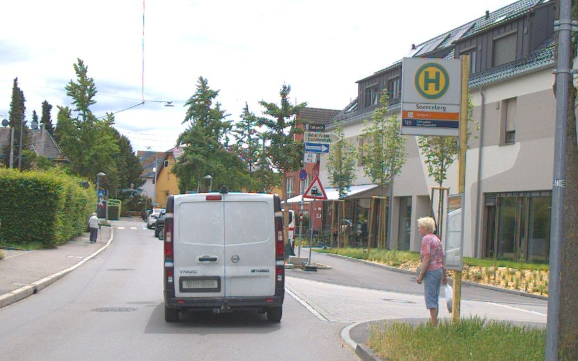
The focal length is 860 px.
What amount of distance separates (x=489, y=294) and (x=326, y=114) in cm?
4737

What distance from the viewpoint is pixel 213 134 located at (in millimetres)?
77775

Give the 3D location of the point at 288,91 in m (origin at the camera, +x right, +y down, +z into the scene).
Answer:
(-0.02, -3.08, 31.51)

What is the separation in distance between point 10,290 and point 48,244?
52.0 ft

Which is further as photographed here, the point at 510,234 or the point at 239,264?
the point at 510,234

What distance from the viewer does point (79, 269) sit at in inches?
1007

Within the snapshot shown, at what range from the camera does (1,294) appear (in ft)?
52.8

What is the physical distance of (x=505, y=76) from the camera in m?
35.2

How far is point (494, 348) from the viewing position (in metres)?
7.96

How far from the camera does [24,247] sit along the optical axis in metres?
31.2

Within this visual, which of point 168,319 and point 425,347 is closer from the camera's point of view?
point 425,347

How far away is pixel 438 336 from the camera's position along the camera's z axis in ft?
29.3

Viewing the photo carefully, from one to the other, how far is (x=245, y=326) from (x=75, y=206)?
1080 inches

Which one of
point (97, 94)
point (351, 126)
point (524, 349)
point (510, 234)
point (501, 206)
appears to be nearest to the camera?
point (524, 349)

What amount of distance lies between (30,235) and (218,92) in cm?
4607

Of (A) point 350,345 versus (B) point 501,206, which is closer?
(A) point 350,345

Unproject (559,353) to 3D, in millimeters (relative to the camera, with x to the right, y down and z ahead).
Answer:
(2316, 1415, 7463)

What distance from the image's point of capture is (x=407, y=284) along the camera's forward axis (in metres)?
25.6

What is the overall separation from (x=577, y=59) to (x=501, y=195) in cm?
2945

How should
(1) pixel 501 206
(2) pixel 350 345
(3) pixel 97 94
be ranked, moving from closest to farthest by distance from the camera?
(2) pixel 350 345 < (1) pixel 501 206 < (3) pixel 97 94

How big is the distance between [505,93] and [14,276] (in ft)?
71.6

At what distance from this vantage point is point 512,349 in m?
8.00

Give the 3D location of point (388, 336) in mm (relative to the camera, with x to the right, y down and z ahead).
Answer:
(1126, 1693, 9832)
